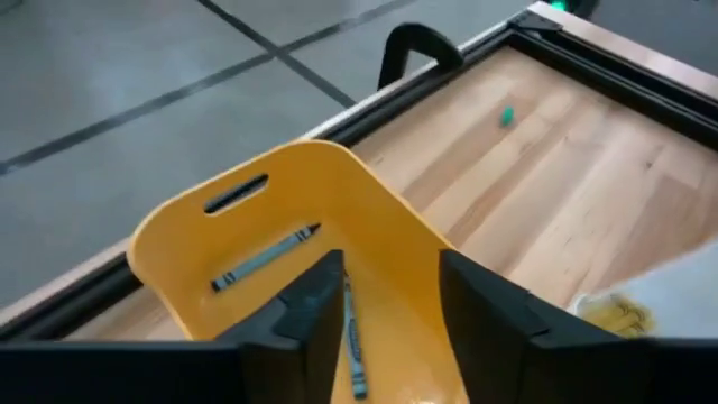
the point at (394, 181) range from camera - 13 in
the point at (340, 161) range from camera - 10 in
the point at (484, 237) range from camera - 12 in
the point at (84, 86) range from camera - 64 in
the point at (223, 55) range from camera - 74 in
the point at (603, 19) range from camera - 46 in
